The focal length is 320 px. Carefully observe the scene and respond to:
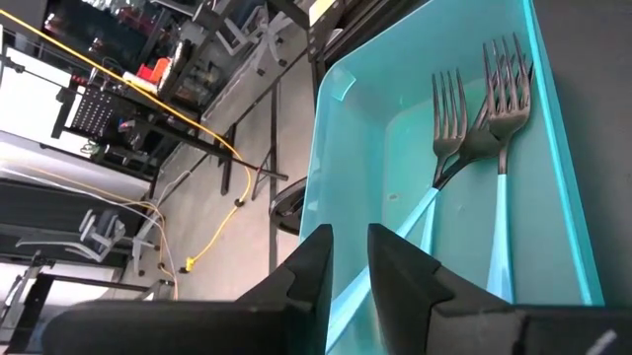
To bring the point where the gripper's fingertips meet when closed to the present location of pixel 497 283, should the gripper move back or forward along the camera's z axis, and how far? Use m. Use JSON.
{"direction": "forward", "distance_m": 0.041}

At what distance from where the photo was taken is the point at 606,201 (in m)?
0.135

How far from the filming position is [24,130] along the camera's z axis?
11.124 feet

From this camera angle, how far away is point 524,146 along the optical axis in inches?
6.44

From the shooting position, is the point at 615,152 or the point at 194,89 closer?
the point at 615,152

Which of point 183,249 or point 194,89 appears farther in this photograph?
point 194,89

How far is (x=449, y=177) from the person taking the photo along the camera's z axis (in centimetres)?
18.5

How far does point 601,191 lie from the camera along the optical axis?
0.137 metres

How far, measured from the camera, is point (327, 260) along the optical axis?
3.01 inches

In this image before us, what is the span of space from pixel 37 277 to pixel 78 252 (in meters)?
1.486

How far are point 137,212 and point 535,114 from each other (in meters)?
4.195

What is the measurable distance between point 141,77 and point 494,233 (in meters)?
2.323

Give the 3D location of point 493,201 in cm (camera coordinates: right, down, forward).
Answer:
(9.1, 1.1, 16.6)

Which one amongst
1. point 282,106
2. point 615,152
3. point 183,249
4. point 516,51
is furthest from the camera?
point 183,249

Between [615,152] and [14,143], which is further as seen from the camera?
[14,143]

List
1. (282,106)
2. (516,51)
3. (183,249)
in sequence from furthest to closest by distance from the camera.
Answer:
(183,249) → (282,106) → (516,51)

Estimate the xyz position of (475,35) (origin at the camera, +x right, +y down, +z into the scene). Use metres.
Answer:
(0.086, -0.080, 0.174)

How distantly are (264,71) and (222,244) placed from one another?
5.060ft

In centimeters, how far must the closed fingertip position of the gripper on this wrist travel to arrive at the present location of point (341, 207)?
8.6

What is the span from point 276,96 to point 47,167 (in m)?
2.944

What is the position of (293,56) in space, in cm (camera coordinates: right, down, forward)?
(-19.5, -97.1, 249.1)

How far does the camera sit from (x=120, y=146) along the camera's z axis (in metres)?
2.056

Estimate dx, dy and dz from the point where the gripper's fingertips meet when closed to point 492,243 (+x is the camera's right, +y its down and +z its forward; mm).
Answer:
(76, 12, 49)

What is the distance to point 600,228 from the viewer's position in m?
0.133

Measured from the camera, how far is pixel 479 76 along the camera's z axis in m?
0.196

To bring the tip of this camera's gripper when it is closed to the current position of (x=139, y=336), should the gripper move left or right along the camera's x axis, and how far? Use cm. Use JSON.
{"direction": "left", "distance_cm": 3.0}

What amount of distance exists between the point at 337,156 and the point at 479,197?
86 millimetres
